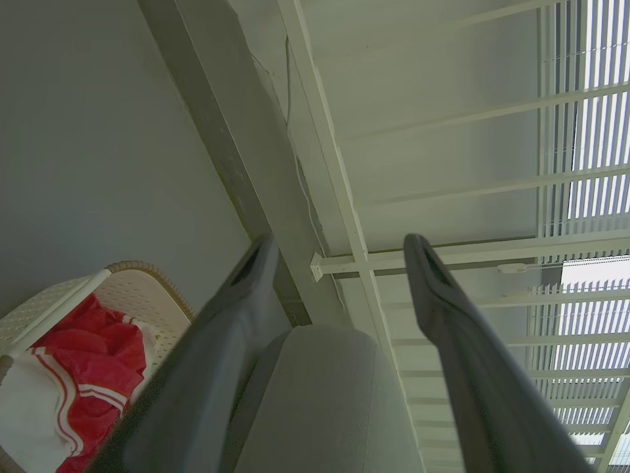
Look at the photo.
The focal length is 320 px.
### Is the spot at (16, 428) in excess of 20 cm from the lens?
yes

### What's the straight distance from the spot at (503, 226) over to the spot at (126, 203) (centimeters)? Number only.
95.0

### Would the spot at (545, 131) be farther from the viewpoint than the spot at (295, 112)?
no

### camera to the spot at (146, 73) distance pls
Answer in centimeters. Number only.
58.6

### Estimate the true distance between the spot at (16, 428) and the spot at (545, 131). Answer in centimeters. Number only.
102.9

### I'd like the distance from the camera to the spot at (411, 336). Answer in centimeters. Number only.
118.7

### What's the z-distance of the spot at (503, 226) from the camera (centimeters)? Number only.
92.4

### How far is the spot at (411, 336) located from the spot at (146, 73) (centimeters)? Number only.
112.2

